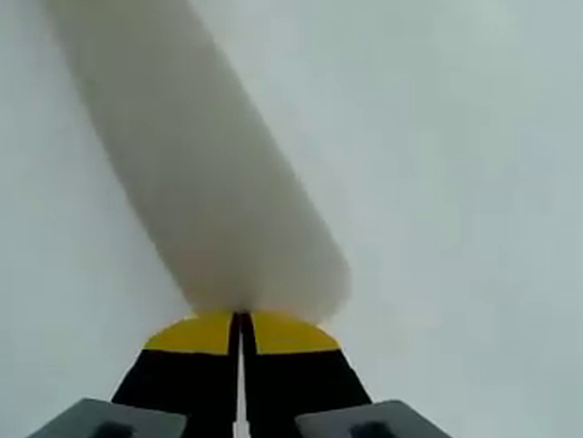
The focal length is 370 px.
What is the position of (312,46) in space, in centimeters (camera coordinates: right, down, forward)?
(1.1, -7.5, 15.4)

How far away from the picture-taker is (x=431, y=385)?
0.171 metres

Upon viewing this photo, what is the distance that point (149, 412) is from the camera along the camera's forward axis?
6.3cm

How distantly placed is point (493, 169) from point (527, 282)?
66 millimetres

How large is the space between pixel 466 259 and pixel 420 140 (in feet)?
0.202

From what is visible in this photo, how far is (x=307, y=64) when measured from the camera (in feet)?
0.506

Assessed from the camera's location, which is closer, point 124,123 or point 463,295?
point 124,123

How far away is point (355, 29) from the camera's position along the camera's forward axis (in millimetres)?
155

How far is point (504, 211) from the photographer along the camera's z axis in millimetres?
168

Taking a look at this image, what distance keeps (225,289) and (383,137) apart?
0.310ft

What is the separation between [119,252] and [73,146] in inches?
2.09

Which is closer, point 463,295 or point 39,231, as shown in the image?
point 39,231

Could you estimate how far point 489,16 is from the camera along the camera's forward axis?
16.2cm

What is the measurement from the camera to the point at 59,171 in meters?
0.146

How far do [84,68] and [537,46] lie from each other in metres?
0.245

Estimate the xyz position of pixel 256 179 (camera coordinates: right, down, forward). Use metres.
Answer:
(-0.015, -0.016, 0.155)

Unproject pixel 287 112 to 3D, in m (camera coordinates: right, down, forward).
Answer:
(-0.001, -0.045, 0.155)

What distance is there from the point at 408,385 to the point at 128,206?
15.8cm

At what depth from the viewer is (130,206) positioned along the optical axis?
5.93 inches

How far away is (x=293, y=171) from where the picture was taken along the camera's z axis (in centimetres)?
15.7
